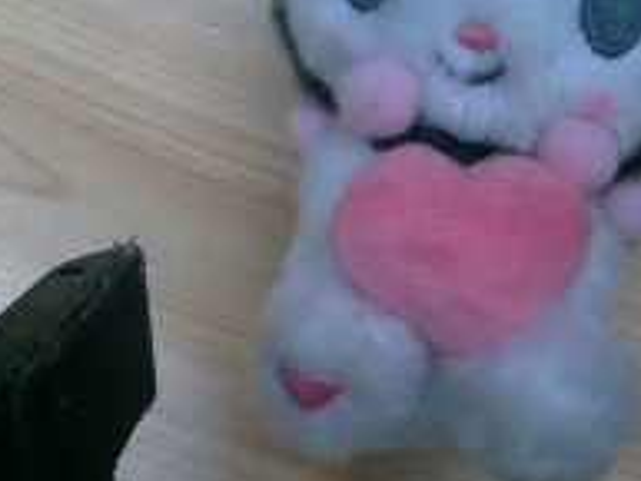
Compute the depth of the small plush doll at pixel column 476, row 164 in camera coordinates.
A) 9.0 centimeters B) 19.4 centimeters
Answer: A) 9.0 centimeters
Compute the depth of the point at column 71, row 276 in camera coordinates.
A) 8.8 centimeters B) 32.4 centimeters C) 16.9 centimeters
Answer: A) 8.8 centimeters
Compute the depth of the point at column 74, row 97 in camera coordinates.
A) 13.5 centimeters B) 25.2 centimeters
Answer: A) 13.5 centimeters
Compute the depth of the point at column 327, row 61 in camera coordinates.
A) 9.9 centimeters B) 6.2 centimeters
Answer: A) 9.9 centimeters
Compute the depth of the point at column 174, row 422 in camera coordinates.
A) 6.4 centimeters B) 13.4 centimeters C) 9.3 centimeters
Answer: B) 13.4 centimeters
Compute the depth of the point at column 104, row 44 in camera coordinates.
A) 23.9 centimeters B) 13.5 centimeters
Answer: B) 13.5 centimeters
